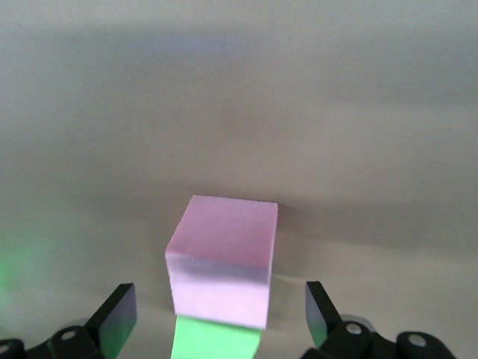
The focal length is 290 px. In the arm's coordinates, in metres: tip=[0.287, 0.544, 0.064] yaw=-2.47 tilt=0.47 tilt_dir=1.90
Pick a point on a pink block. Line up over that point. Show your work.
Pink block: at (222, 257)
Where the gripper would land: (223, 280)
Gap right in the image ≈ 0.000 m
Gap up in the image ≈ 0.016 m
Image right, in the arm's axes = (cos(yaw), sin(yaw)) = (cos(-2.47), sin(-2.47)) = (-0.783, -0.622)
Image up, in the arm's axes = (-sin(yaw), cos(yaw)) = (0.622, -0.783)
Move = gap right · image right + gap up · image up = 0.000 · (-0.783, -0.622) + 0.016 · (0.622, -0.783) = (0.010, -0.013) m
Target = tip + move = (0.287, 0.544) + (0.010, -0.013) = (0.297, 0.531) m
Distance to move = √(0.010² + (-0.013)²) = 0.016 m
Lined up before the move (within 0.02 m)? 0.016 < 0.02, so yes
